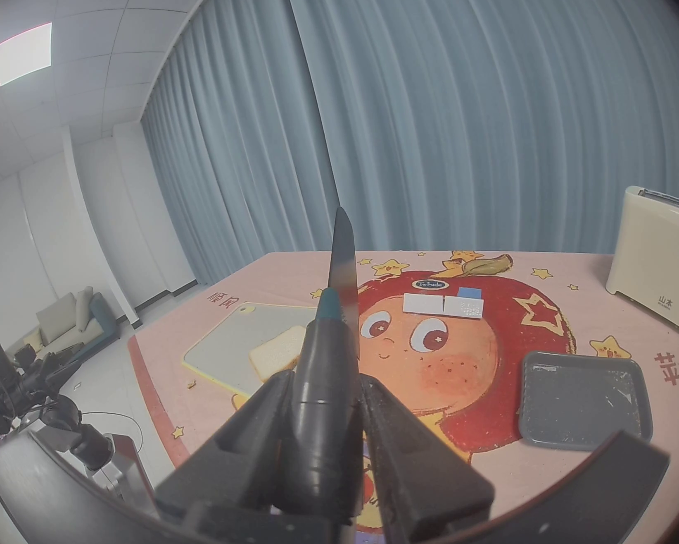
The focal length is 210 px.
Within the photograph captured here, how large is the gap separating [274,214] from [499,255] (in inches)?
53.88

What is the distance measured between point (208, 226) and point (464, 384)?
8.315 ft

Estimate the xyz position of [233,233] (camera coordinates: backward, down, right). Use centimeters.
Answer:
(-185.1, -36.2, -99.4)

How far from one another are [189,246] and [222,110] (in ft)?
7.149

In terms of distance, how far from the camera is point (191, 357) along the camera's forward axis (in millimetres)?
315

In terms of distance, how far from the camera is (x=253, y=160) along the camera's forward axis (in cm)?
129.4

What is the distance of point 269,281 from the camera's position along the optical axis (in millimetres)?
557

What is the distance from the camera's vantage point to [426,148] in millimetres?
771

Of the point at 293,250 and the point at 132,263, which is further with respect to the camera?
the point at 132,263

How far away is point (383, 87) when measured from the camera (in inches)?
29.91

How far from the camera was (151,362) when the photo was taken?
0.315 metres

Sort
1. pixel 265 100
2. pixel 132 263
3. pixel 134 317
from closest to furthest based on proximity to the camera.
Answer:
pixel 265 100, pixel 134 317, pixel 132 263

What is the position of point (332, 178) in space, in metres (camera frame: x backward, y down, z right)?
(-1.064, -0.490, -0.033)

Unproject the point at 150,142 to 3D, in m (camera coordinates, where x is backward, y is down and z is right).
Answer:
(-2.149, -1.905, -2.770)

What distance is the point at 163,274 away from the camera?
2795 mm

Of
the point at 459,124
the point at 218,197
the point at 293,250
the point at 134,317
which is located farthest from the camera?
the point at 134,317

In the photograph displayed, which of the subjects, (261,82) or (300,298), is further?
(261,82)

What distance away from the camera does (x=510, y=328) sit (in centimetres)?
23.2

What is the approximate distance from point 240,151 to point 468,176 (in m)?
1.452

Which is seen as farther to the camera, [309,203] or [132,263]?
[132,263]

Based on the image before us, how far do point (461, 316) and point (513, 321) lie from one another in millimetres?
75

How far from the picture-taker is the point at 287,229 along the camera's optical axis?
4.664 feet

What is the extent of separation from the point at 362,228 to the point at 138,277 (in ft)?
11.904
